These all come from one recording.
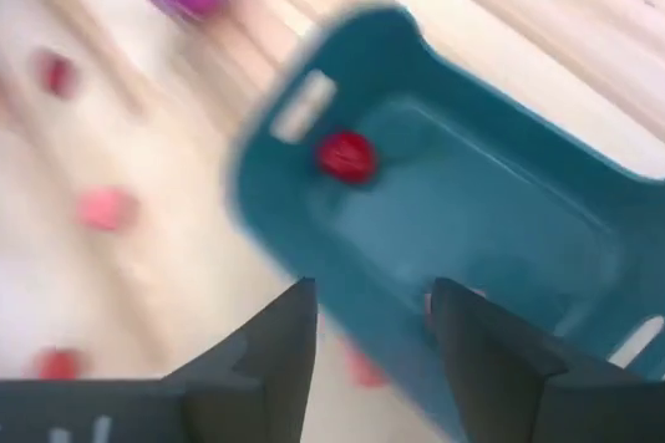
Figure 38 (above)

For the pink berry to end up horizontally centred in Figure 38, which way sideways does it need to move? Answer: right
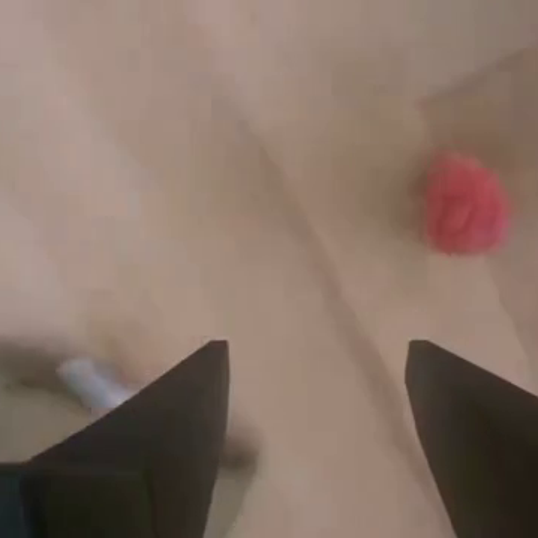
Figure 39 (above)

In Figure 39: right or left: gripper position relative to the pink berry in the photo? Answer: left
